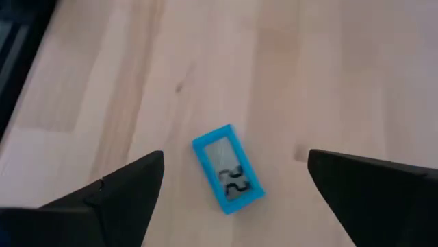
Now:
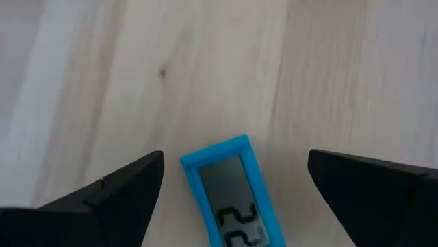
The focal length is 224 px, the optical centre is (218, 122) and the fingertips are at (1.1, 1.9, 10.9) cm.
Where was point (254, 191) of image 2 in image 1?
[239, 158]
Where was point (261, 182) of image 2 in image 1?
[242, 152]
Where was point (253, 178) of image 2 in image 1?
[237, 150]
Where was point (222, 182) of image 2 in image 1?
[219, 154]
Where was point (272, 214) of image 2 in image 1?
[251, 171]
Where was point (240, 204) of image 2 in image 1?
[231, 166]
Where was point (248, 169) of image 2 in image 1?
[233, 145]
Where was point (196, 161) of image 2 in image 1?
[201, 142]
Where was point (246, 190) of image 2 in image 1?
[233, 158]
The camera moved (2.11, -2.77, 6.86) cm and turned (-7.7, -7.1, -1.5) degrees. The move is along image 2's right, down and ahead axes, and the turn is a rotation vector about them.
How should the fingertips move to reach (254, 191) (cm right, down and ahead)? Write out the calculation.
In image 1: (239, 158)
Lens distortion: small
With the camera's turn undone = (239, 158) rotated by (7.7, 7.1, 1.5) degrees = (266, 129)
Parallax in y = 129 - 191 = -62 px
Pixels from centre = 129 - 122 = 7 px
Depth = (focal length · move down - pixels from centre · move ahead) / parallax = (224 · (-2.77) - 7 · 6.86) / (-62) = (-620.48 - 48.02) / (-62) = -668.5 / (-62) = 10.8 cm
Right of the camera = (x - centre x) · depth / focal length = (254 - 218) · 10.8 / 224 = 1.7 cm
Down from the camera = (y - centre y) · depth / focal length = (191 - 122) · 10.8 / 224 = 3.3 cm
From the fingertips = (right, down, depth) - fingertips = (1.7, 3.3, 10.8) - (1.1, 1.9, 10.9) = (0.6, 1.4, -0.1) cm
Between the fingers? maybe
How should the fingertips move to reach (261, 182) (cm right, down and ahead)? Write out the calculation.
In image 1: (242, 152)
Lens distortion: small
With the camera's turn undone = (242, 152) rotated by (7.7, 7.1, 1.5) degrees = (270, 123)
Parallax in y = 123 - 182 = -59 px
Pixels from centre = 123 - 122 = 1 px
Depth = (focal length · move down - pixels from centre · move ahead) / parallax = (224 · (-2.77) - 1 · 6.86) / (-59) = (-620.48 - 6.86) / (-59) = -627.34 / (-59) = 10.6 cm
Right of the camera = (x - centre x) · depth / focal length = (261 - 218) · 10.6 / 224 = 2.0 cm
Down from the camera = (y - centre y) · depth / focal length = (182 - 122) · 10.6 / 224 = 2.8 cm
From the fingertips = (right, down, depth) - fingertips = (2.0, 2.8, 10.6) - (1.1, 1.9, 10.9) = (0.9, 0.9, -0.3) cm
Between the fingers? yes
